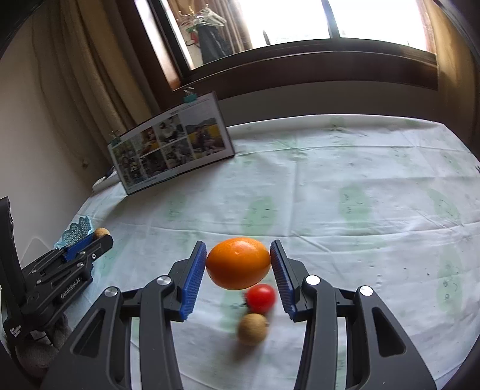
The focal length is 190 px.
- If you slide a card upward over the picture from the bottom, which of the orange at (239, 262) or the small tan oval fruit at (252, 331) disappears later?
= the orange
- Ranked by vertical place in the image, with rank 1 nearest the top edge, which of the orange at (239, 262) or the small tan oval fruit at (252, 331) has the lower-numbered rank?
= the orange
